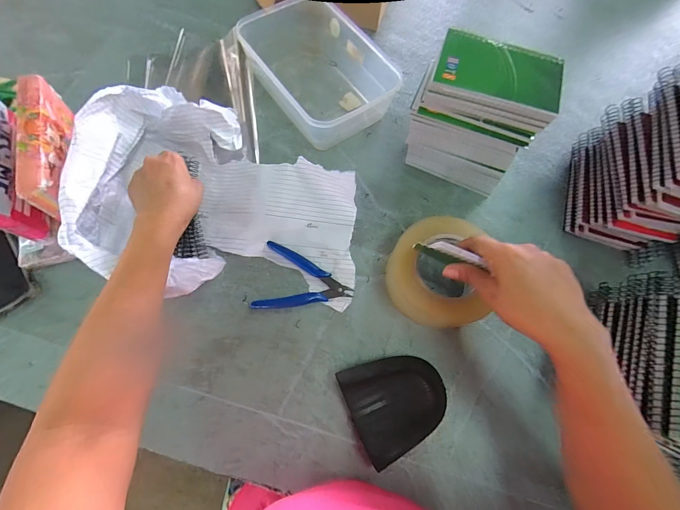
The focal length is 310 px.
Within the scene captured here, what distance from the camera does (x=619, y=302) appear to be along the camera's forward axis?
364mm

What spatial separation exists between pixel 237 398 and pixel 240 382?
1.7 cm

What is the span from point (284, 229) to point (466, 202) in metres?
0.264

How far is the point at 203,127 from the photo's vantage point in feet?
1.383

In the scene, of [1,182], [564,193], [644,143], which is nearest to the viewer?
[1,182]

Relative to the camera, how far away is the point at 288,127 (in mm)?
492

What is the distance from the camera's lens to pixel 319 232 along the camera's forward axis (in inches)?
16.48

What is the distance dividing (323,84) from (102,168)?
0.343 m

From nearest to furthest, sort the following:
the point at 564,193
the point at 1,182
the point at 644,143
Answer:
the point at 1,182 < the point at 644,143 < the point at 564,193

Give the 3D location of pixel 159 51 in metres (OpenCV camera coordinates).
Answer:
(-0.314, -0.353, 0.544)

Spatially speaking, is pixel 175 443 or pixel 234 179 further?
pixel 234 179

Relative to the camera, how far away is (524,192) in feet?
1.533

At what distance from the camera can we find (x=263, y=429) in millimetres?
339

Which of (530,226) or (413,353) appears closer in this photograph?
(413,353)

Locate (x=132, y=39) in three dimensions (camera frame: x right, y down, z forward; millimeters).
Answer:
(-366, -379, 552)

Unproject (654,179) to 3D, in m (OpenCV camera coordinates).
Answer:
(0.341, -0.082, 0.341)

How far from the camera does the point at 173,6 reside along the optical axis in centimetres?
58.7

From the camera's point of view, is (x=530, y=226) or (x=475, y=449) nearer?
(x=475, y=449)

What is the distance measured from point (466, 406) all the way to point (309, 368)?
18.4 cm

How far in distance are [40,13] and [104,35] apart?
14.3 cm

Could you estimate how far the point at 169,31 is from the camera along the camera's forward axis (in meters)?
0.565

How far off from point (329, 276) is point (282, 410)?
163 mm

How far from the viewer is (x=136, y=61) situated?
527mm
